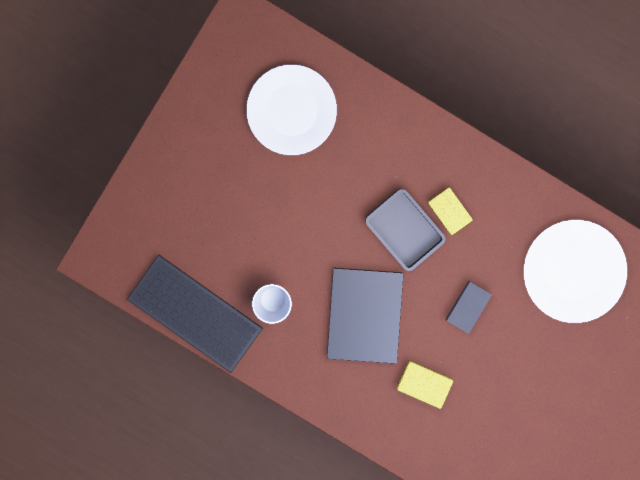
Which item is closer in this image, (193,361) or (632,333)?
(632,333)

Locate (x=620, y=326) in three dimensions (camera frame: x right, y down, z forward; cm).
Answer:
(71.0, 20.4, 335.0)

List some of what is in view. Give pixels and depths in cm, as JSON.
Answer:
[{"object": "box", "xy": [365, 315], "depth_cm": 332.4}, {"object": "tray", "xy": [405, 229], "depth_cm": 333.3}]

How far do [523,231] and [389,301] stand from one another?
0.356 meters

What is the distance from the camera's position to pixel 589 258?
333.7 centimetres

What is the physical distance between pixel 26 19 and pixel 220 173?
973mm

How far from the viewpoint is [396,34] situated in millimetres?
3960

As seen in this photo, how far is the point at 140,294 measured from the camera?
3327mm

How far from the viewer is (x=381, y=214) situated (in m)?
3.331

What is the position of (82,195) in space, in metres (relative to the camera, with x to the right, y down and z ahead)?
(-0.667, -0.125, 3.983)

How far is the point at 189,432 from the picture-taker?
402.0 centimetres

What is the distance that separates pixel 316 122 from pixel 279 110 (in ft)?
0.298

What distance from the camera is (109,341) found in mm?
4006

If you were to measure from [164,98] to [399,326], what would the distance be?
2.515 ft

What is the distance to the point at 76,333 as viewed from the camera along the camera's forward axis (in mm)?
4004

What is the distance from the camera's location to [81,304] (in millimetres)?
4000

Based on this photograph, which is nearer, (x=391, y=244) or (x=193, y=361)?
(x=391, y=244)
